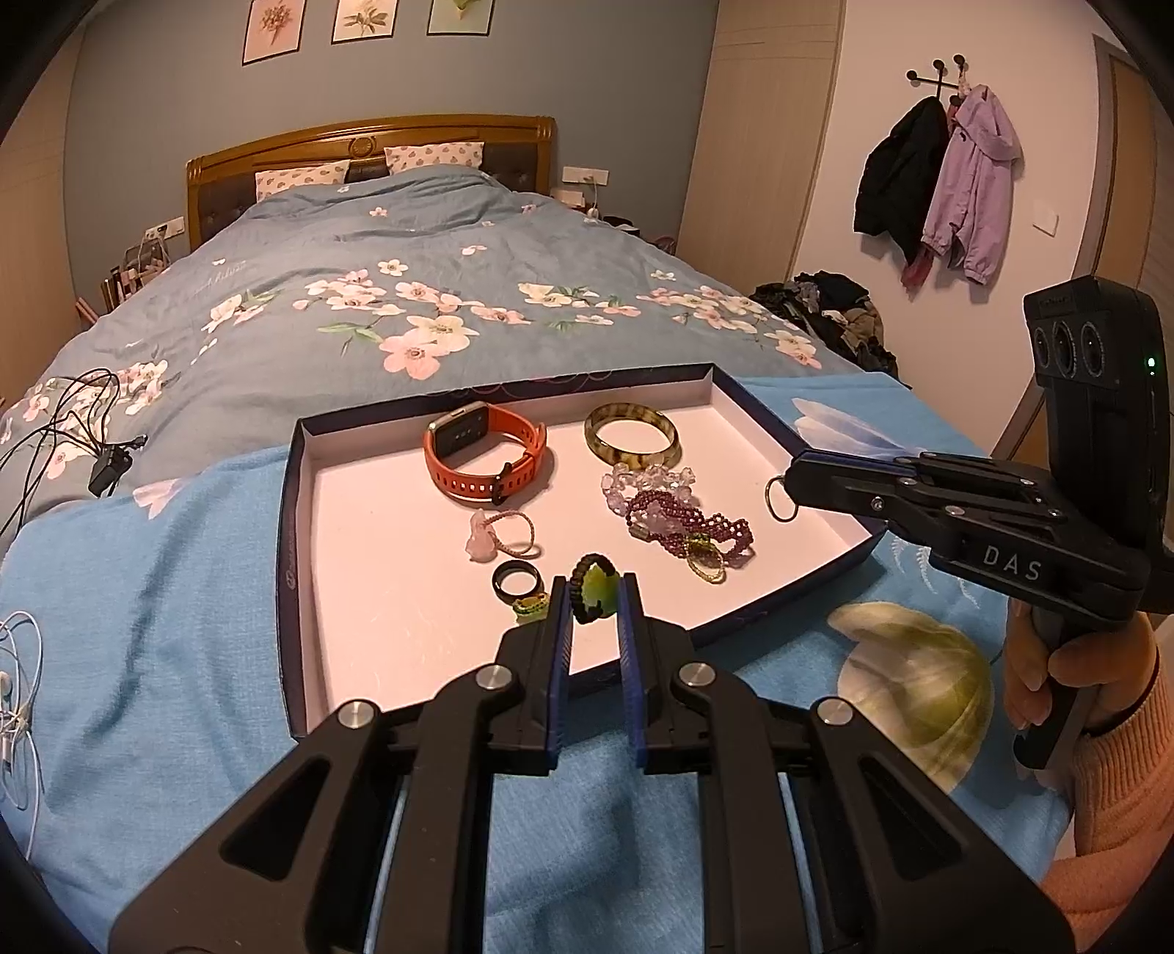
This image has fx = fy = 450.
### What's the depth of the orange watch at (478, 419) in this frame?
Somewhere near 263 millimetres.

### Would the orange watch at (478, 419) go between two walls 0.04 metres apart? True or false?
false

